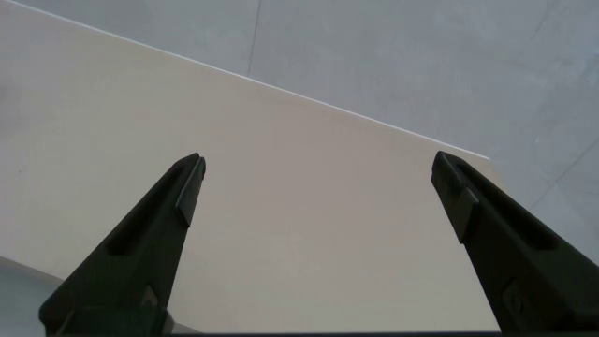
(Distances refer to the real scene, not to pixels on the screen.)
how far between the spot at pixel <373, 267> and the spot at pixel <515, 316>
Tell me briefly.
It's about 0.283 m.

how far between the spot at pixel <49, 246> and the spot at pixel <364, 318>
Tell me briefly.
It's about 0.309 m.

how far between the spot at pixel <421, 103> and the spot at pixel <165, 67>
Tell me briefly.
It's about 0.529 m.

Of the spot at pixel <49, 246> and the spot at pixel <421, 103>, which sits deeper in the scene? Tell me briefly.
My answer is the spot at pixel <421, 103>.

Can you tell me which is farther away, the spot at pixel <515, 316> or the spot at pixel <373, 267>? Tell me briefly.
The more distant is the spot at pixel <373, 267>.

